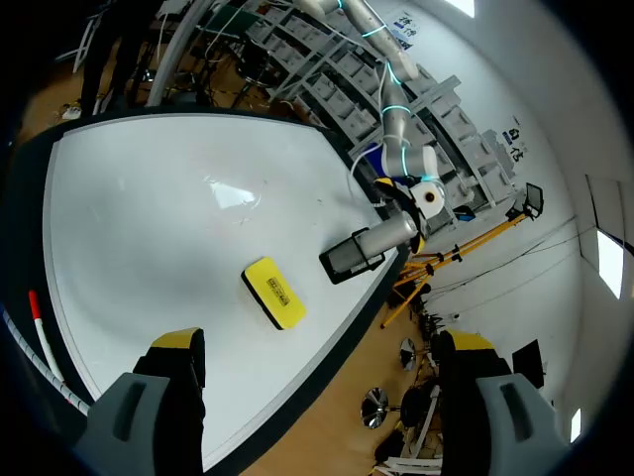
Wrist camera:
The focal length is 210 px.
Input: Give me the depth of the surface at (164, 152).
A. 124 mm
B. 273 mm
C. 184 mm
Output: B
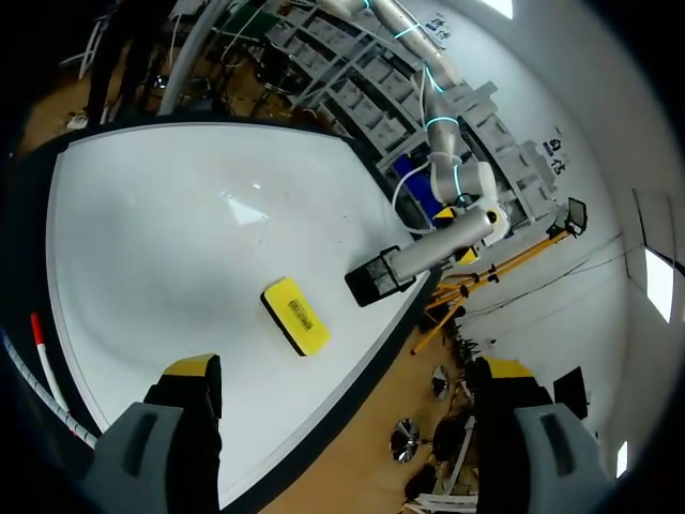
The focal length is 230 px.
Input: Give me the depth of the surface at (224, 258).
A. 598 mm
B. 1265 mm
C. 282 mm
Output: C
